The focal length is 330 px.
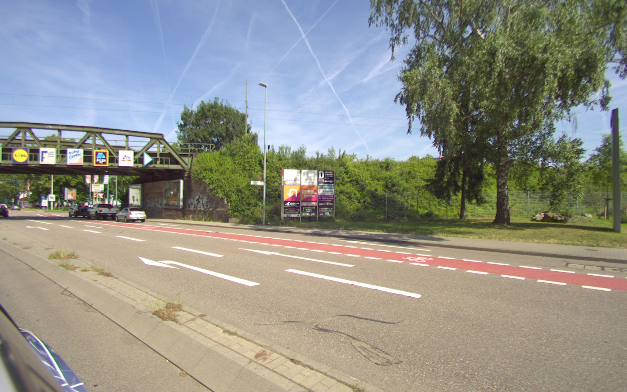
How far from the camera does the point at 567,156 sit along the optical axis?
1540cm

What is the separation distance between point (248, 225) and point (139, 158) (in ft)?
52.6

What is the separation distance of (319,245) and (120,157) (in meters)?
27.0

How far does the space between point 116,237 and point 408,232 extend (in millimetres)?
14468

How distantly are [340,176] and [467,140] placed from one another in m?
14.6

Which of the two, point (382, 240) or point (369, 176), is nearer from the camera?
point (382, 240)

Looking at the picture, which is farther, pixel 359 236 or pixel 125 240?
pixel 359 236

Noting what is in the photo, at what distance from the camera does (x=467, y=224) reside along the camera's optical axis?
20.6 metres

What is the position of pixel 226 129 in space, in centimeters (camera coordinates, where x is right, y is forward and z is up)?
(-1174, 4681, 919)

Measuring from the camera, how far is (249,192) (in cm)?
2808

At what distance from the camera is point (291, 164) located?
109 feet

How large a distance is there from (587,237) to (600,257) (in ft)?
14.0

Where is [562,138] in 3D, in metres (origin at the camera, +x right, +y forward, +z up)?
(12.93, 16.57, 2.78)

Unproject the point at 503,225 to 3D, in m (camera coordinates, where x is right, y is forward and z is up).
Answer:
(10.76, 17.99, -1.66)

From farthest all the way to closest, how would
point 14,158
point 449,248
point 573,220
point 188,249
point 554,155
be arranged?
point 14,158 > point 573,220 > point 554,155 > point 449,248 > point 188,249

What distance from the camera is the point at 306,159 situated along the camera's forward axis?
108ft

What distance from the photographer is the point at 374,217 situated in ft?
84.6

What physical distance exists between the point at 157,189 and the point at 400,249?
105 ft

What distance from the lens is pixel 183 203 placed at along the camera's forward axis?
32515 millimetres

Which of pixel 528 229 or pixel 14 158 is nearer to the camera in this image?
pixel 528 229

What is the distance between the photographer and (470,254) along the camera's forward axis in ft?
35.8

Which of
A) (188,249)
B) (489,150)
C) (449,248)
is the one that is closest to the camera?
(188,249)

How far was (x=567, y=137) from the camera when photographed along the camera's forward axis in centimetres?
1655
